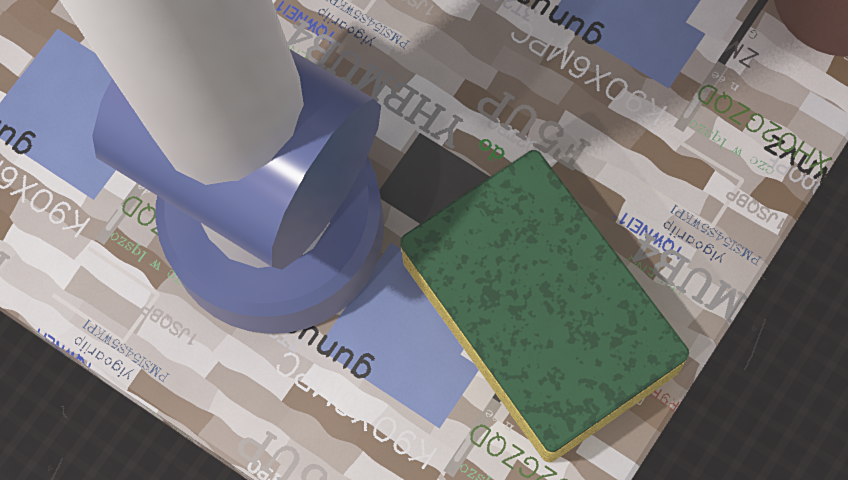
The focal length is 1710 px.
The range from the camera to point (300, 450) is 25.1in.
The distance of the sponge at (542, 305) from point (750, 42) is about 5.8in.
Relative to the camera, the sponge at (542, 305) sits at a depth of 24.3in.
The estimated depth of point (387, 185) from the camera is 26.2in.
Along the camera's viewing axis, point (289, 11) is 27.0in out.
The distance from the camera to point (750, 42) is 26.7in.
